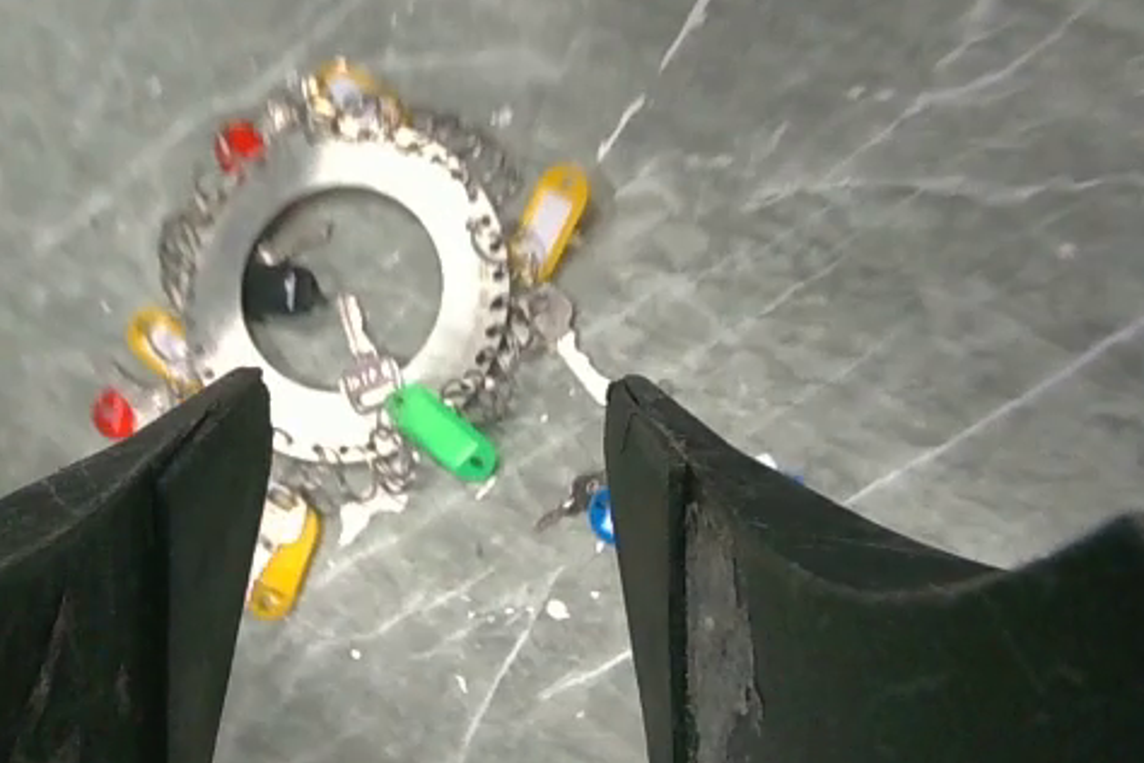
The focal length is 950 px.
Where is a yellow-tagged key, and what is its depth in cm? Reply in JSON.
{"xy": [561, 199], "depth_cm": 37.4}
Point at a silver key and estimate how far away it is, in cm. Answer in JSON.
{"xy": [549, 305], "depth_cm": 37.5}
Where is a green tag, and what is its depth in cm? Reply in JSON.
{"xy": [438, 428], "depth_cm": 36.5}
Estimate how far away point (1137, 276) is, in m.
0.33
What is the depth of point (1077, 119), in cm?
34.4
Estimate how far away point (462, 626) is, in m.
0.36
